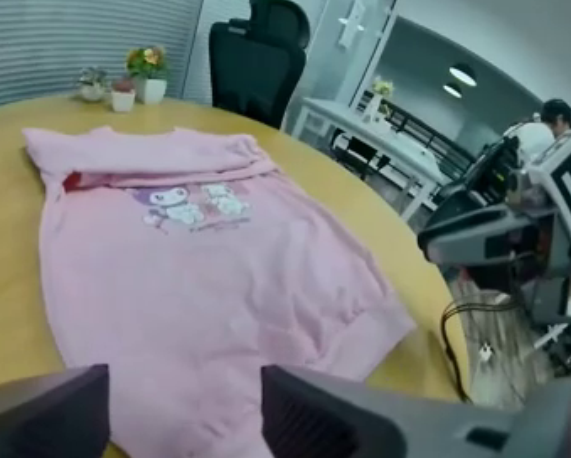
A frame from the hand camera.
the point at (255, 93) camera distance	93 centimetres.
the point at (383, 113) compared to the point at (251, 95), nearer	The point at (251, 95).
the point at (314, 138)/the point at (165, 71) farther from lens	The point at (314, 138).
z offset the point at (240, 14) from the point at (341, 282)	72 centimetres.
range the point at (251, 95) to the point at (341, 282)	89 centimetres.
the point at (240, 14) distance from the point at (314, 138)	198 centimetres.
